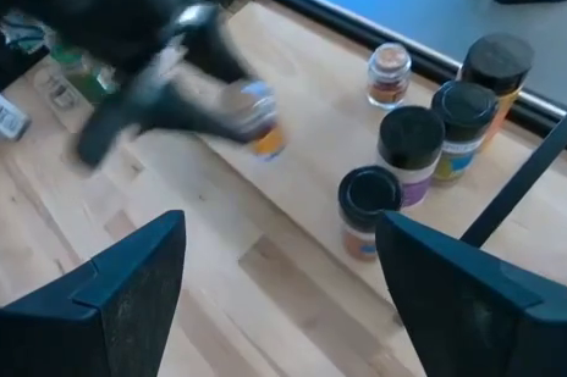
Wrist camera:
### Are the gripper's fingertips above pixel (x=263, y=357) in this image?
yes

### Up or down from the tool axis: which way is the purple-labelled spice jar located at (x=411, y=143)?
down

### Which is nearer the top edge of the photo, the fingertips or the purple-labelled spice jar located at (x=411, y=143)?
the purple-labelled spice jar located at (x=411, y=143)

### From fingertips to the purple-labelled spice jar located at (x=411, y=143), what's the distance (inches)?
8.1 inches

